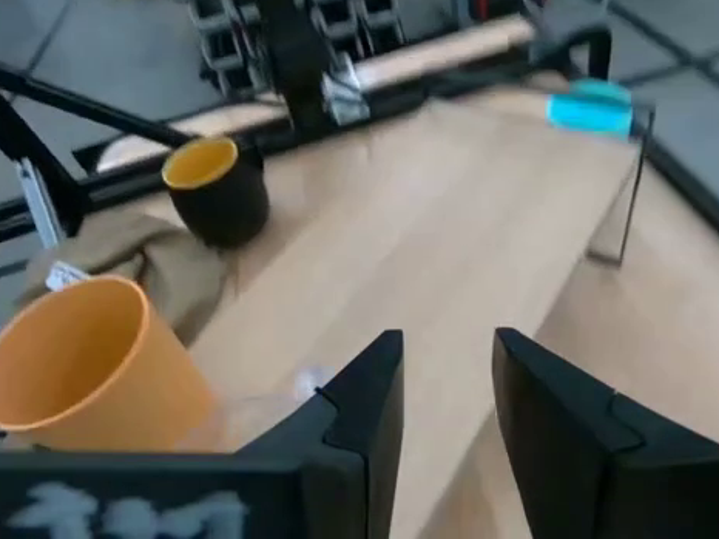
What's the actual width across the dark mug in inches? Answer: 4.1 inches
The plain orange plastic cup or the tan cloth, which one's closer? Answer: the plain orange plastic cup
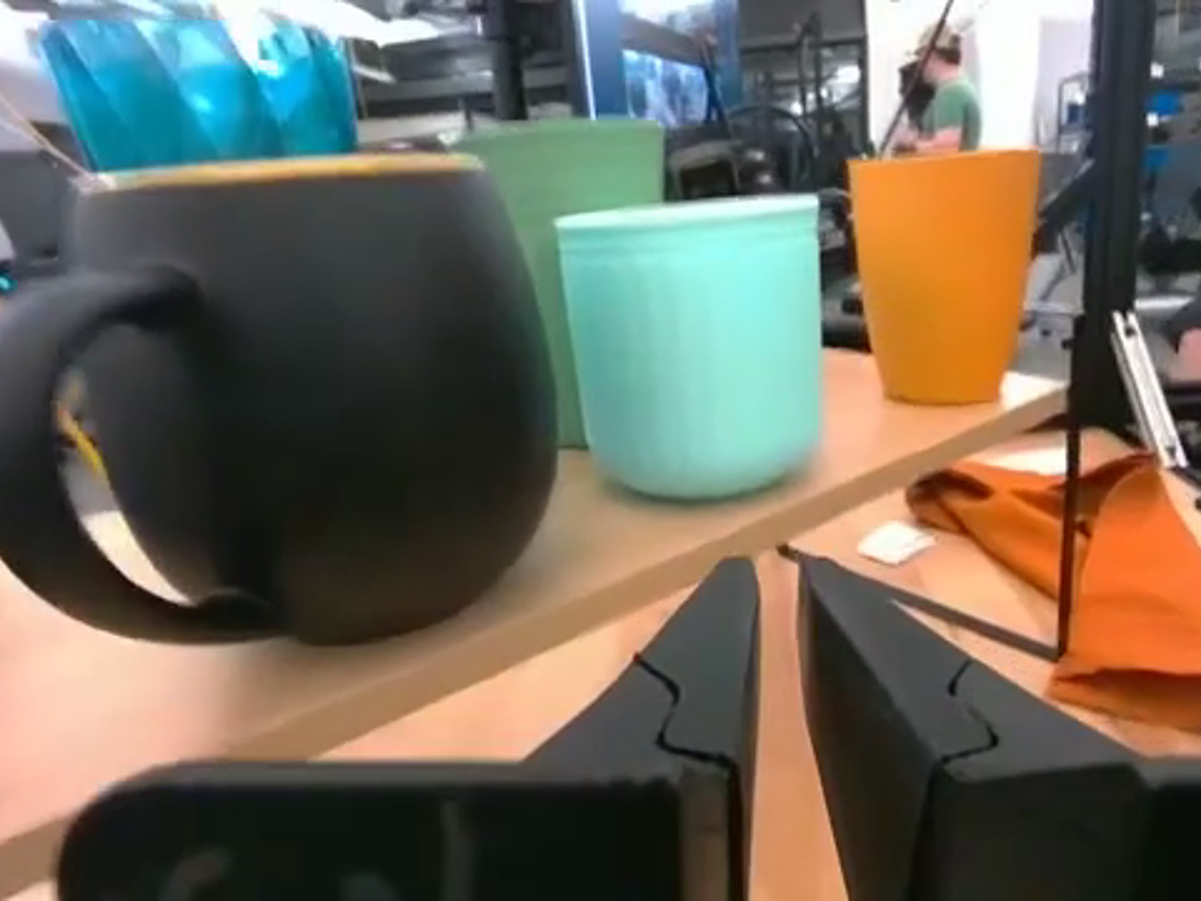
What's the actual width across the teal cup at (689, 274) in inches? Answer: 3.1 inches
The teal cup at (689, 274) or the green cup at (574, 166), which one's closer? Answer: the teal cup
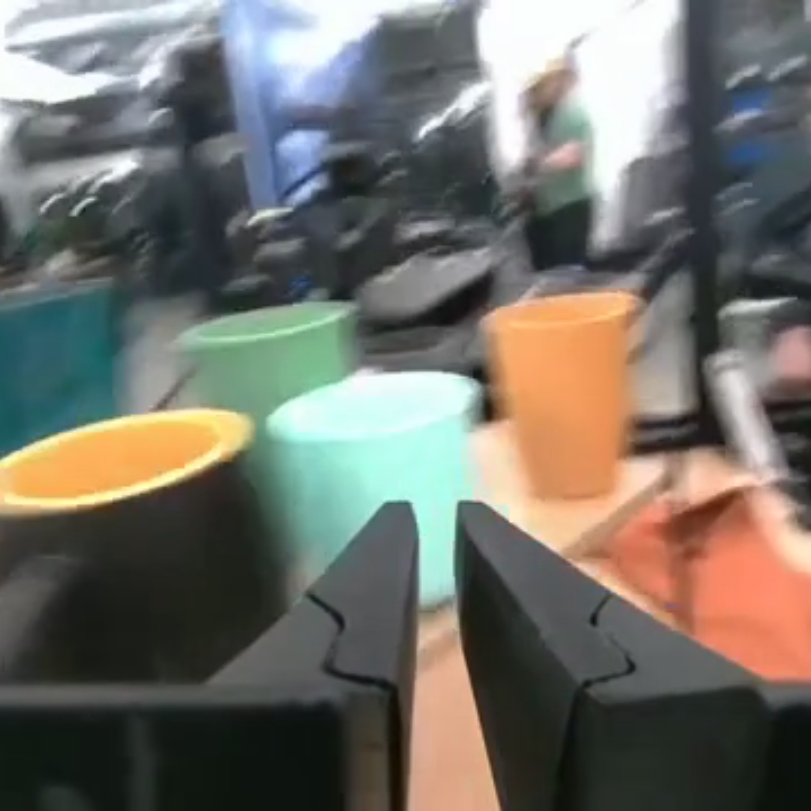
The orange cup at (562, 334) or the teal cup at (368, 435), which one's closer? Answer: the teal cup
